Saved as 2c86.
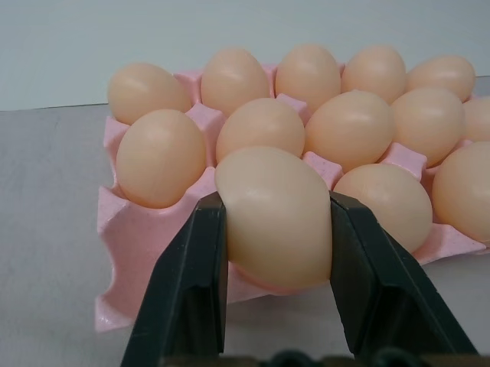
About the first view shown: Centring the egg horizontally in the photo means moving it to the right.
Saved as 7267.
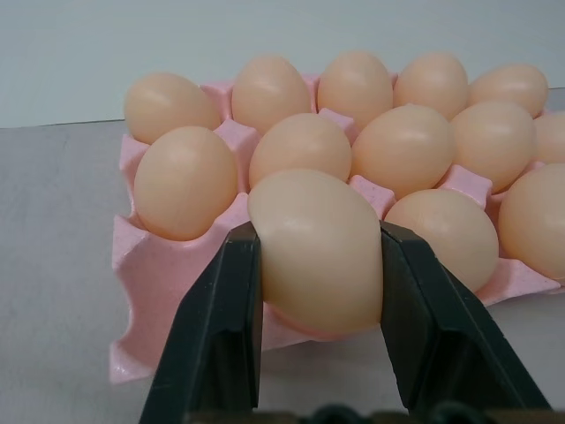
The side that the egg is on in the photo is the left.
